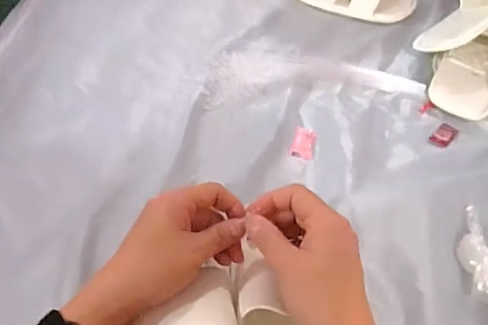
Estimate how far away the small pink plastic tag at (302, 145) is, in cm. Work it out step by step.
Endpoints: (307, 128), (299, 158)
Actual size ≈ 3.5 cm
Apparent size = √((307 − 299)² + (158 − 128)²) = 31 px
Focal length ≈ 500 px
Depth = focal length × actual size / apparent size = 500 × 3.5 / 31 = 56.5 cm
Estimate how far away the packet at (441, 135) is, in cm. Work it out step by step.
Endpoints: (450, 125), (435, 146)
Actual size ≈ 3.1 cm
Apparent size = √((450 − 435)² + (146 − 125)²) = 26 px
Depth = focal length × actual size / apparent size = 500 × 3.1 / 26 = 59.6 cm
